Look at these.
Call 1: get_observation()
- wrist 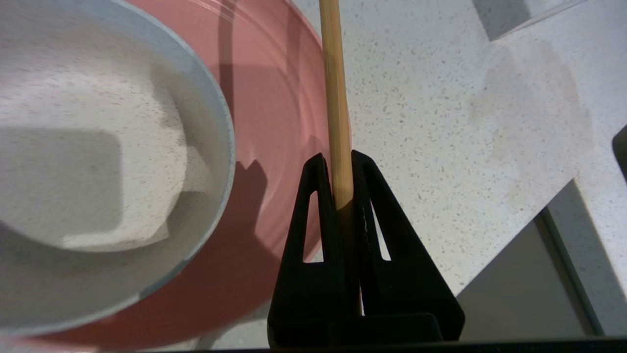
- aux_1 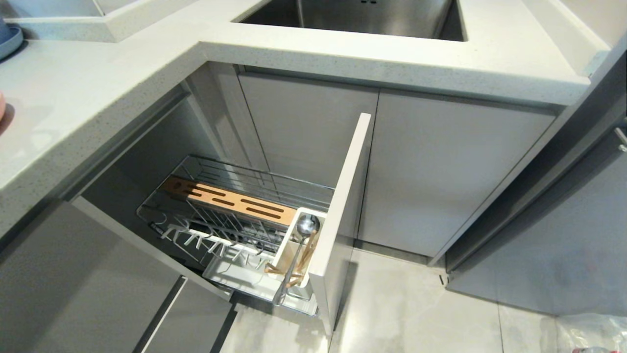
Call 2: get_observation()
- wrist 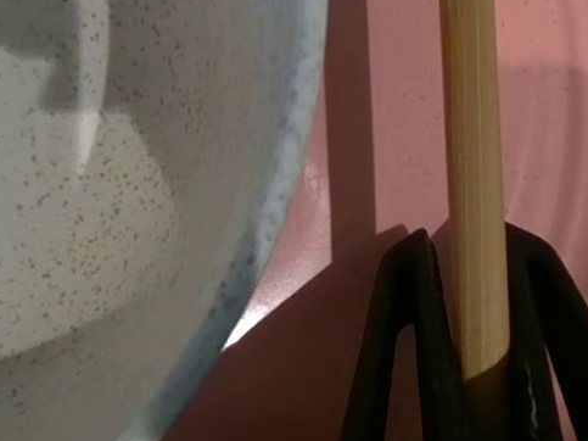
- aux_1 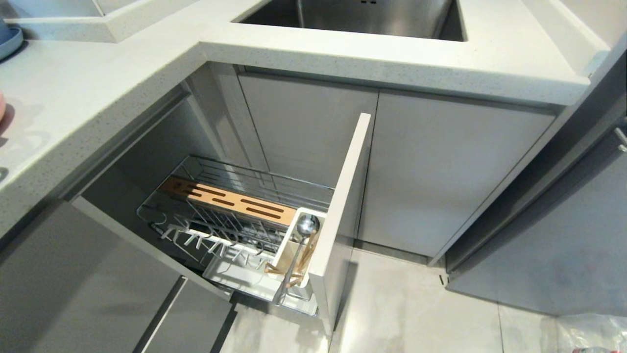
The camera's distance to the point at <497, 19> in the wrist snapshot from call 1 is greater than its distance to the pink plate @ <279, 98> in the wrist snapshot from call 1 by 8 cm.
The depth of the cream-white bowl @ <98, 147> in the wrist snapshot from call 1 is 16 cm.
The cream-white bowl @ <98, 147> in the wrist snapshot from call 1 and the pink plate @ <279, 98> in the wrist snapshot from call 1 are 10 cm apart.
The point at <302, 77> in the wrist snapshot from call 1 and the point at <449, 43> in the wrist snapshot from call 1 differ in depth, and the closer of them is the point at <302, 77> in the wrist snapshot from call 1.
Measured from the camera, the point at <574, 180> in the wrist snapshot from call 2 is 13 cm away.
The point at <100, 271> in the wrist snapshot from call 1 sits 14 cm from the camera.
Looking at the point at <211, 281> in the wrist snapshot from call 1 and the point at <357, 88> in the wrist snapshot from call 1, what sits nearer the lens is the point at <211, 281> in the wrist snapshot from call 1.
